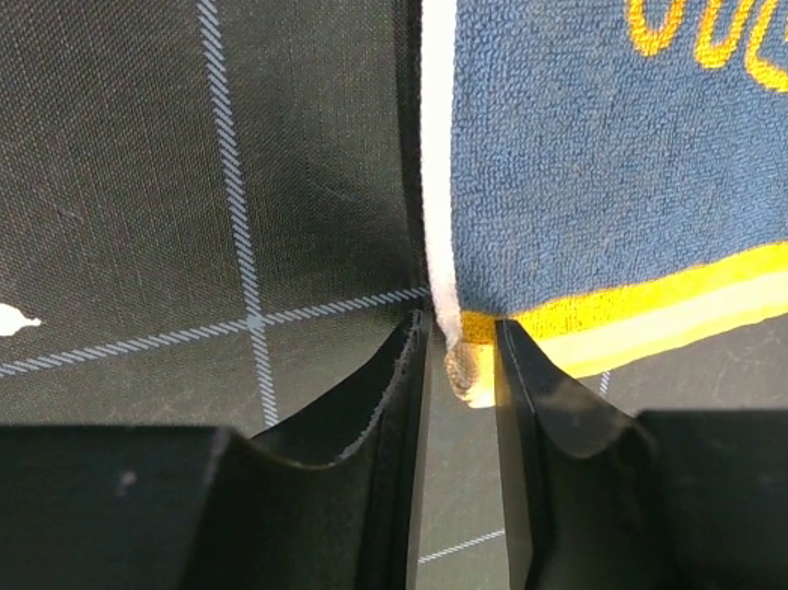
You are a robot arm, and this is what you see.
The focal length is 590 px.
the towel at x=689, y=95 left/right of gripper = right
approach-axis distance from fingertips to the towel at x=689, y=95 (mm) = 42
